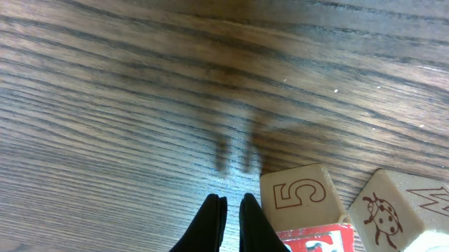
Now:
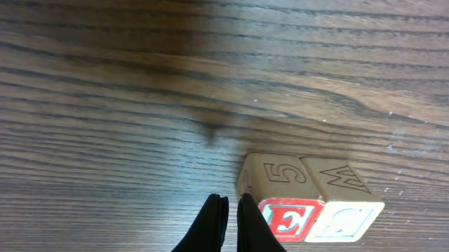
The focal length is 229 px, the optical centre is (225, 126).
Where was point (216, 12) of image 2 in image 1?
out of view
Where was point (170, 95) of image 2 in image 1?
[234, 74]
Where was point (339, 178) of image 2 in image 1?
[436, 202]
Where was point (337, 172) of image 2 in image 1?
[430, 194]
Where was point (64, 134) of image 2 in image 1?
[115, 108]
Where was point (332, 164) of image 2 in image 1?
[421, 183]
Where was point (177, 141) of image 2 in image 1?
[233, 131]
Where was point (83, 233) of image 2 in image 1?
[119, 217]
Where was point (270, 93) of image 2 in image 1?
[356, 83]
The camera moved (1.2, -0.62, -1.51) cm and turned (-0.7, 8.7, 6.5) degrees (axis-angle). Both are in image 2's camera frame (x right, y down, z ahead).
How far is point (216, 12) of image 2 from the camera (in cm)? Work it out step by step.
Same point in image 1: out of view, so can't triangulate
Depth by eye ≈ 8.3 cm
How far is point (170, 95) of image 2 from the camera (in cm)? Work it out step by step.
Same point in image 1: (234, 74)
Lens distortion: small
Without the rotation = (234, 74) rotated by (0.7, -8.7, -6.5) degrees = (193, 72)
Disparity in x = 193 - 170 = 23 px
Pixels from centre = 193 - 225 = -32 px
Depth = (focal length × move right - pixels from centre × move ahead) / disparity = (229 × 1.2 - (-32) × (-1.51)) / 23 = (274.8 - 48.32) / 23 = 226.48 / 23 = 9.8 cm
